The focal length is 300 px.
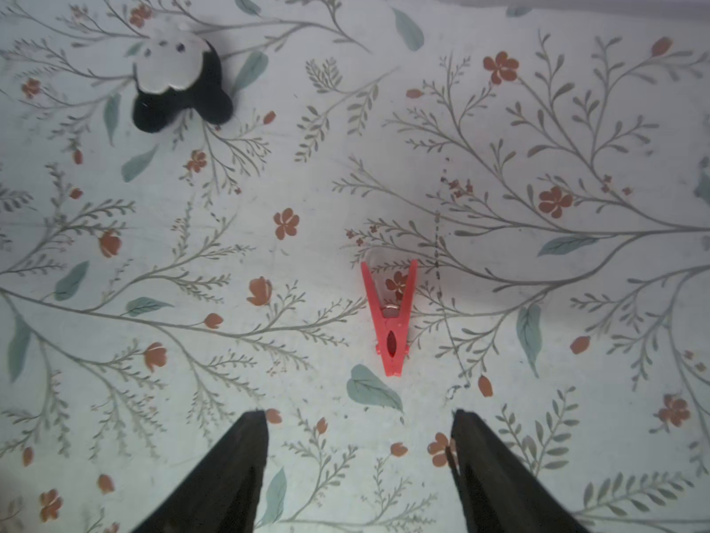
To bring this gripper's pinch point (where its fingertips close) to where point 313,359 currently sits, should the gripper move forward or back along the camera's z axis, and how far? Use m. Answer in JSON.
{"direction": "forward", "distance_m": 0.071}

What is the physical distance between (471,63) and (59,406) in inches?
12.38

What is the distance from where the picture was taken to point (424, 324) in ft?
0.525

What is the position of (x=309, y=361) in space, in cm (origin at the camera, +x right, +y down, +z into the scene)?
(-2.5, 4.9, 16.7)

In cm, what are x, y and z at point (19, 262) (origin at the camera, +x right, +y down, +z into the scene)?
(-22.4, -0.2, 20.1)

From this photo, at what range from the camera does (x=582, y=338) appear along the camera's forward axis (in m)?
0.149

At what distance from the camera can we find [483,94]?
166mm

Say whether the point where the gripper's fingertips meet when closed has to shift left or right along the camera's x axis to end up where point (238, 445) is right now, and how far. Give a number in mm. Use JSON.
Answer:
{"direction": "left", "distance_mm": 32}

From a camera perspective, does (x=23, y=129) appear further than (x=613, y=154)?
Yes

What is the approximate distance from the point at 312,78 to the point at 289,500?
226mm

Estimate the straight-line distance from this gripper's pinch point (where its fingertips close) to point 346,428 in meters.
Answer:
0.073

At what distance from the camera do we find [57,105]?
0.208 m

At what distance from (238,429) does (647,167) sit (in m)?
0.214

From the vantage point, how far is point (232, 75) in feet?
0.623

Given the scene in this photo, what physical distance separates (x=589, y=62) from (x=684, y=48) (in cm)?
4.6

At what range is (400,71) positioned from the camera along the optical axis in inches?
6.84

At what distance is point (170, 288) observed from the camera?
0.184 meters

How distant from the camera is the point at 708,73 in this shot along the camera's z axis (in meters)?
0.150

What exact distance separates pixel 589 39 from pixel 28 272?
36.7 cm

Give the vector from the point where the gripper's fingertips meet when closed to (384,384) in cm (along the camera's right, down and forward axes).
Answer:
(1.4, 1.0, 6.5)

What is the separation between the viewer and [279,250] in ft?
0.575

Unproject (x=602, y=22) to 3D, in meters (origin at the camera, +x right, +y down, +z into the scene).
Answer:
(0.136, -0.125, 0.160)

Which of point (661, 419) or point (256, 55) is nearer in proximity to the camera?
point (661, 419)

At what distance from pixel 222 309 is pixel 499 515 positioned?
0.158 meters

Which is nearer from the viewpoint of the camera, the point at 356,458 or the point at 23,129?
the point at 356,458
